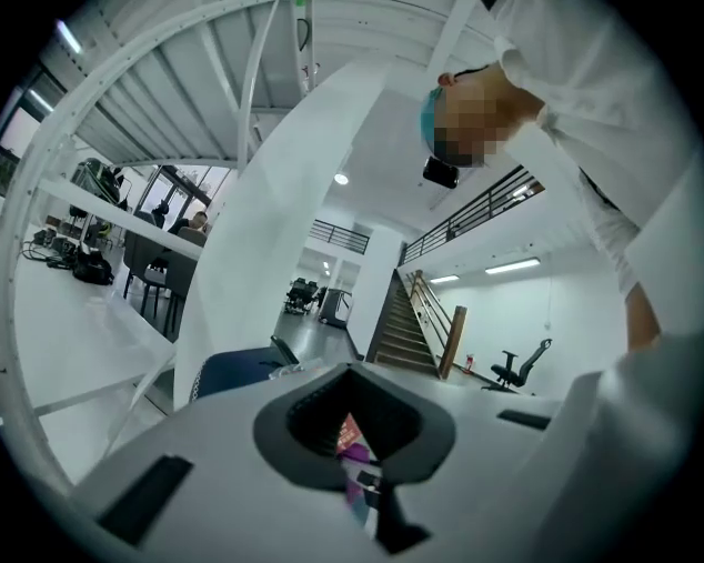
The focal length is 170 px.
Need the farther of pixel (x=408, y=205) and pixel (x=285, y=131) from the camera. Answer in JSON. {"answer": "pixel (x=408, y=205)"}
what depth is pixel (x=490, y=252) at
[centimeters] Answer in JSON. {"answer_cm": 265}
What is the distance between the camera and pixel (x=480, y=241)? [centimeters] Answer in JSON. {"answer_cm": 248}
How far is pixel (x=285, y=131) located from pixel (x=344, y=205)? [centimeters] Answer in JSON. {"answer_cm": 615}
